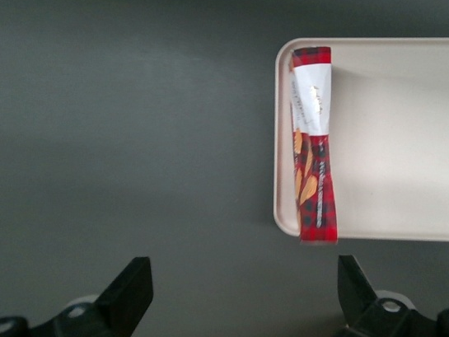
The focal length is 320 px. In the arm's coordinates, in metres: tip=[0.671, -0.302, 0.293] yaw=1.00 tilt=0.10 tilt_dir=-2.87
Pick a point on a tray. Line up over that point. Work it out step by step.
Tray: pixel (429, 119)
Going straight down, the gripper lands at: (272, 174)
Offset right in the image ≈ 0.209 m
Offset up in the image ≈ 0.072 m
Image right, in the arm's axes = (cos(yaw), sin(yaw)) = (cos(1.00), sin(1.00)) = (0.540, 0.841)
Image up, in the arm's axes = (-sin(yaw), cos(yaw)) = (-0.841, 0.540)
Move = offset right · image right + offset up · image up = 0.209 · (0.540, 0.841) + 0.072 · (-0.841, 0.540) = (0.052, 0.215) m
New position = tip + move = (0.671, -0.302) + (0.052, 0.215) = (0.723, -0.087) m
Distance to move = √(0.052² + 0.215²) = 0.221 m
Lined up to begin with (within 0.02 m)? 0.221 ≥ 0.02, so no
